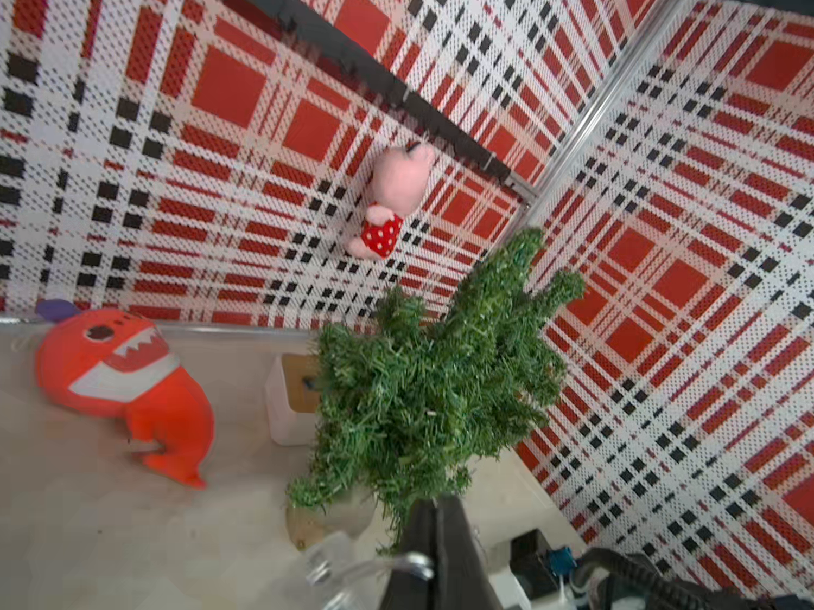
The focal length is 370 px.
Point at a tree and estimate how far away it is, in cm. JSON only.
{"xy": [436, 392], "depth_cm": 33.3}
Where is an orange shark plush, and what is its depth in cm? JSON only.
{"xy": [110, 370], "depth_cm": 37.3}
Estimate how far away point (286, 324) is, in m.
0.758
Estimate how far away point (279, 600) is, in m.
0.376
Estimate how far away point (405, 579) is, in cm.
6.6
